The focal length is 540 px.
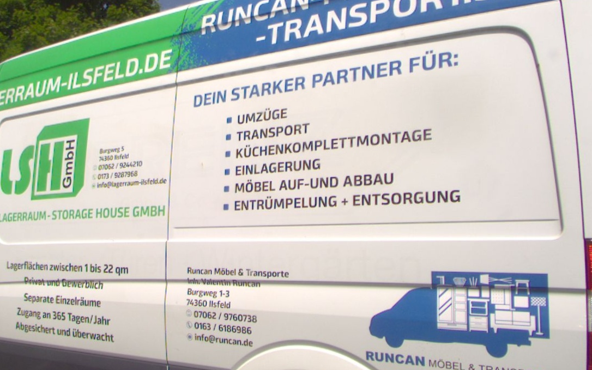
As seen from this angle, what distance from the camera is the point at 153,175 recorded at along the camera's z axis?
263 cm

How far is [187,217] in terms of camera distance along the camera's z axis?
2.55 meters

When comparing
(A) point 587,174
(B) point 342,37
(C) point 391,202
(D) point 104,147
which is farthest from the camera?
(D) point 104,147

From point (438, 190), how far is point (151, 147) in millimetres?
1391

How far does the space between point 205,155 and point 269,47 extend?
1.85 feet

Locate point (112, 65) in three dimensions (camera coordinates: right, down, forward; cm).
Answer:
(-103, -65, 292)

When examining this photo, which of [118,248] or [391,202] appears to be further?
[118,248]

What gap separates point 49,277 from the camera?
9.29 ft

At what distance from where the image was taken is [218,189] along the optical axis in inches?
98.4

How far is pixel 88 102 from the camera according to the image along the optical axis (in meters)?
2.95

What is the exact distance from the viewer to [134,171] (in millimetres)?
2717

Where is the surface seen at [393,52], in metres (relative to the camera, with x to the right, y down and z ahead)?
(0.39, -0.52, 2.31)

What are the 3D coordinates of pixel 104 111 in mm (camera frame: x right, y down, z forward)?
(-1064, -395, 2884)

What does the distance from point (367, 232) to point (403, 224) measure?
0.48 feet

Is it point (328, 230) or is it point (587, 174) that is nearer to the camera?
point (587, 174)

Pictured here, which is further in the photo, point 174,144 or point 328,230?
point 174,144

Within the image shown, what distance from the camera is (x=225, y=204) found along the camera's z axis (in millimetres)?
2464

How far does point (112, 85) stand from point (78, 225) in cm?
78

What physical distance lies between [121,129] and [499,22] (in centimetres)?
181

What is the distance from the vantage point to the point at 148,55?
2.84 metres

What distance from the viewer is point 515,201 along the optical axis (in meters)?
2.02

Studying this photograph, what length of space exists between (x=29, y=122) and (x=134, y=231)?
1120mm

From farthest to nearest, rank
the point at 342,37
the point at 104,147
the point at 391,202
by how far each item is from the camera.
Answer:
the point at 104,147 → the point at 342,37 → the point at 391,202
